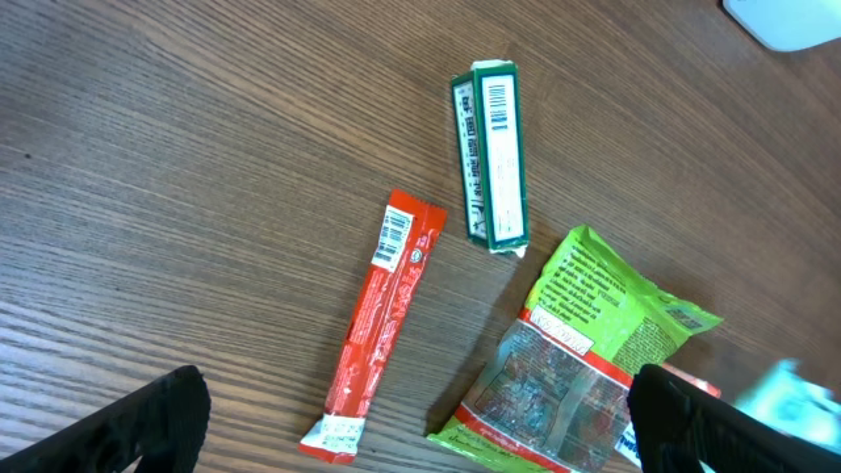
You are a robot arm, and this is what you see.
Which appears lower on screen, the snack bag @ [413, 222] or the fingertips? In the image, the fingertips appear lower than the snack bag @ [413, 222].
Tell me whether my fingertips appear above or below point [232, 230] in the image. In the image, the fingertips are below point [232, 230].
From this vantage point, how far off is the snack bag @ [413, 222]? 23.6 centimeters from the camera.
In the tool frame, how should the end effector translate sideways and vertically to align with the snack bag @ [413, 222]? Move 0.4 centimeters left and 2.4 centimeters down.
